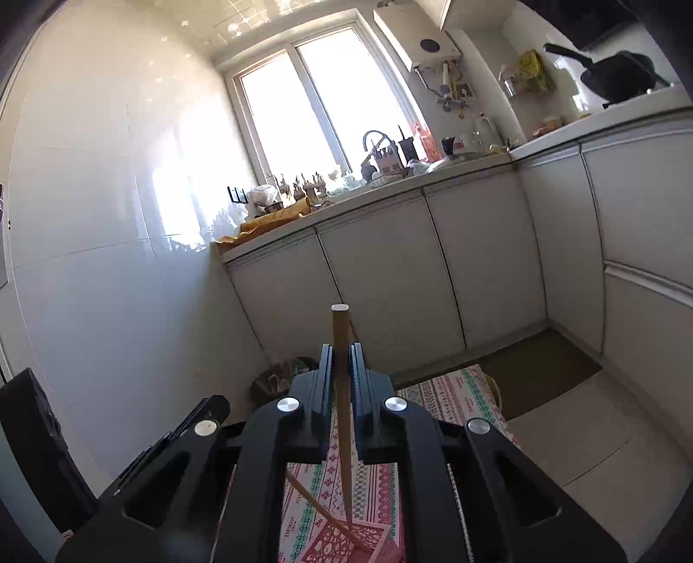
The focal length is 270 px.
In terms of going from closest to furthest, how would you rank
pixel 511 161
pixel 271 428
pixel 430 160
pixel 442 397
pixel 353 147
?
pixel 271 428, pixel 442 397, pixel 511 161, pixel 430 160, pixel 353 147

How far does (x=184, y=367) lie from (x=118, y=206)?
1.616 ft

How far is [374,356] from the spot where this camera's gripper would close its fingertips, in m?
0.912

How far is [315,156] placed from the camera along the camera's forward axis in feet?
4.874

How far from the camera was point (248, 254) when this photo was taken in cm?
96.9

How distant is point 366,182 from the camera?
4.595 feet

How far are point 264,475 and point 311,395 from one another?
0.039 meters

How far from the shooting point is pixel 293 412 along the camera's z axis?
0.076 m

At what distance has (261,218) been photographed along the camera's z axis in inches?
47.63

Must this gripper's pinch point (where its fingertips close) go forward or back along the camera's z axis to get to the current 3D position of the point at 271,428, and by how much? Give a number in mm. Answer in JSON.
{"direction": "back", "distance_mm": 60}

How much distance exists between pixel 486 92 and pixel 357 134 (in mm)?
813

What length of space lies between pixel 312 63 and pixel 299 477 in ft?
6.828

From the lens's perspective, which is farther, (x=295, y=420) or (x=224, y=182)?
(x=224, y=182)

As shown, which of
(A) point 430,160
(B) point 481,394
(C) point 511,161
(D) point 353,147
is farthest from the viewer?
(D) point 353,147

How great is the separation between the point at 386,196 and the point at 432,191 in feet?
0.530

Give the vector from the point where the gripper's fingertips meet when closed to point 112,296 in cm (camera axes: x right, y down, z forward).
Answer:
(-54.6, -1.5, 33.1)

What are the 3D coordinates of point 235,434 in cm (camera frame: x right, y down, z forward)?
(-3.5, 4.9, 7.4)

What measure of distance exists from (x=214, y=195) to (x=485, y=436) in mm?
1241

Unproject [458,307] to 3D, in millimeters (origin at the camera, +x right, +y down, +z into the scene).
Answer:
(430, 75, 917)

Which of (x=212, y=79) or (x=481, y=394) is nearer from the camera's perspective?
(x=481, y=394)

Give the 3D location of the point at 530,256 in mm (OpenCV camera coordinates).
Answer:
(716, -115, 829)

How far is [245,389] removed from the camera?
33.78 inches

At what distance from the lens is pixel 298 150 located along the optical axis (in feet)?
4.905

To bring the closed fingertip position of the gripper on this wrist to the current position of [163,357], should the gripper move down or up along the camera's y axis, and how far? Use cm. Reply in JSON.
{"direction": "down", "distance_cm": 14.8}

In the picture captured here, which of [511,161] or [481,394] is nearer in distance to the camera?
[481,394]

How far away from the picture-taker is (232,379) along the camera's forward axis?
2.668ft

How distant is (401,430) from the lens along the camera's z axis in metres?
0.070
